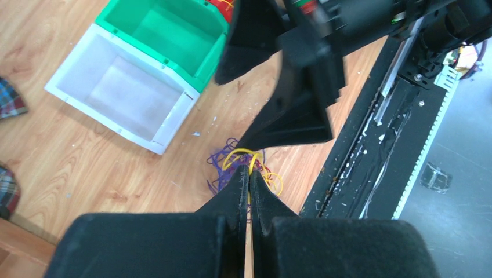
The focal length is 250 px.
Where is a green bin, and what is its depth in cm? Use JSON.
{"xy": [176, 29], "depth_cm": 45.8}
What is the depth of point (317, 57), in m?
0.112
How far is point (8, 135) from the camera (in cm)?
41.4
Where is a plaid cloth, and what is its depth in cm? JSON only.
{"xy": [13, 106], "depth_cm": 40.7}
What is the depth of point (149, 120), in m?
0.435
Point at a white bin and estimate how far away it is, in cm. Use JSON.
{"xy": [118, 85], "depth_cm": 43.8}
